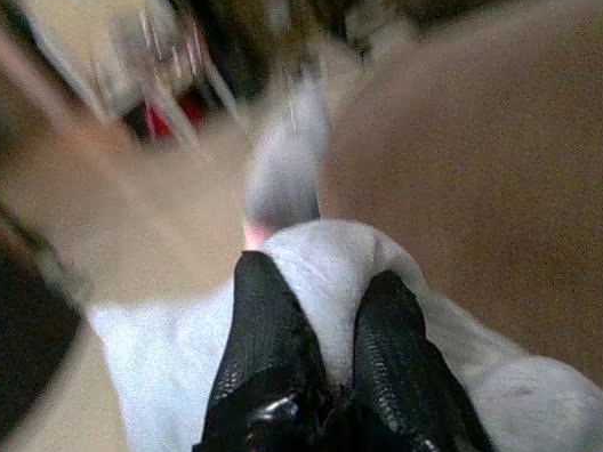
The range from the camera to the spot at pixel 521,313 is 24.8 centimeters.
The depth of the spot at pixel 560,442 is 6.7 centimeters.
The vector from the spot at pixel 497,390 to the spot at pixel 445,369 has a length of 1.4 centimeters.
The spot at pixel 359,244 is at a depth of 8.8 centimeters.
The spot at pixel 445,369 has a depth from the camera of 6.6 centimeters.
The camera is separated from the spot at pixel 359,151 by 45.1 centimeters.
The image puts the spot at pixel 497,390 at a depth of 7.3 centimeters.
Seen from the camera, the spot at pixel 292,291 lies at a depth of 7.3 centimeters.
